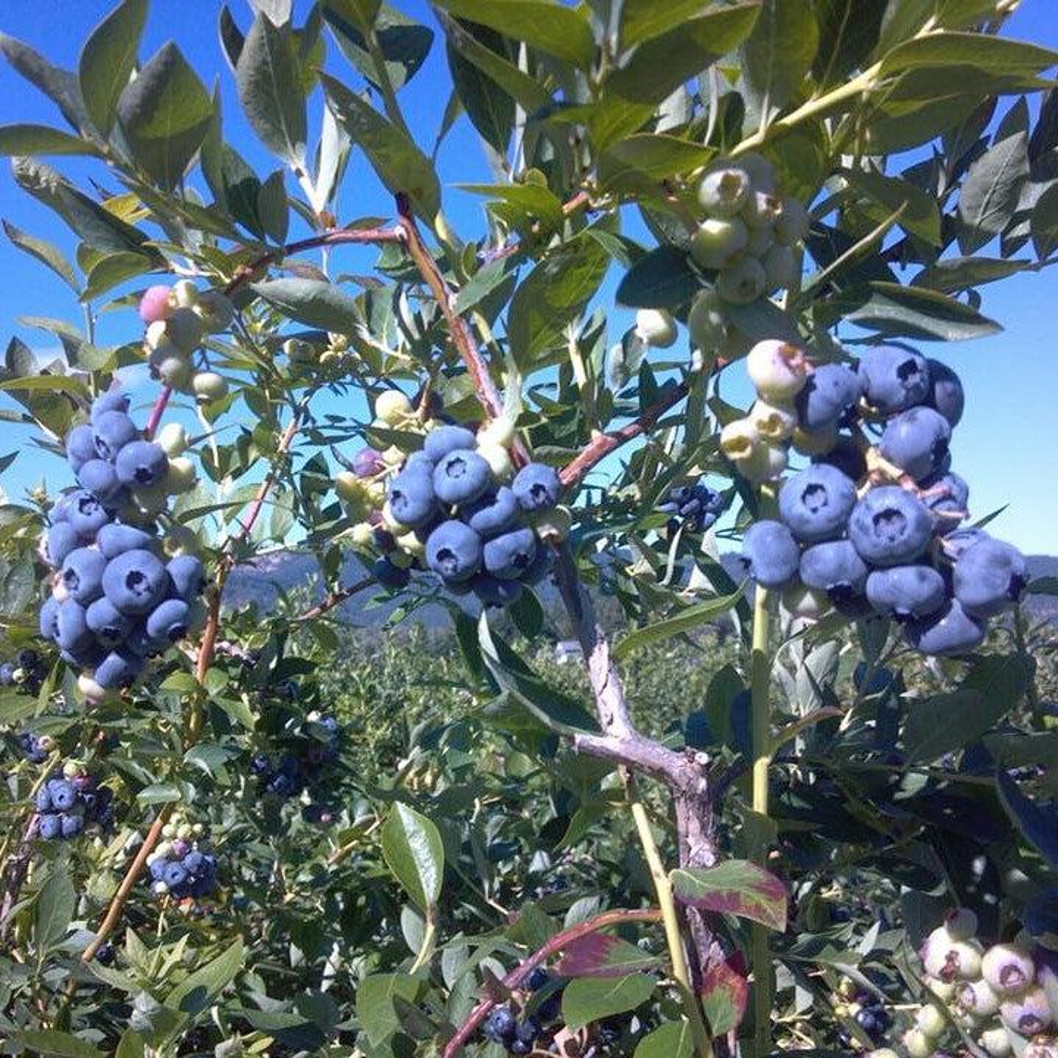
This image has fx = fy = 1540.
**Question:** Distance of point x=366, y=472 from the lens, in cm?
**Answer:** Point x=366, y=472 sits about 42.3 cm away.

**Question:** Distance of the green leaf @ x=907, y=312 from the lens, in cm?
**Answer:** The green leaf @ x=907, y=312 sits about 35.1 cm away.

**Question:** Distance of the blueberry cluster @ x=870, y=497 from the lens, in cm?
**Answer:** The blueberry cluster @ x=870, y=497 sits about 30.8 cm away.

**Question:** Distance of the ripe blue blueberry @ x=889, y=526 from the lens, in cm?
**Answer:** The ripe blue blueberry @ x=889, y=526 sits about 30.3 cm away.

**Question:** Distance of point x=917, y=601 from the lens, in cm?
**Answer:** Point x=917, y=601 sits about 30.4 cm away.

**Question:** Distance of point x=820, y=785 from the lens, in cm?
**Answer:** Point x=820, y=785 sits about 43.7 cm away.

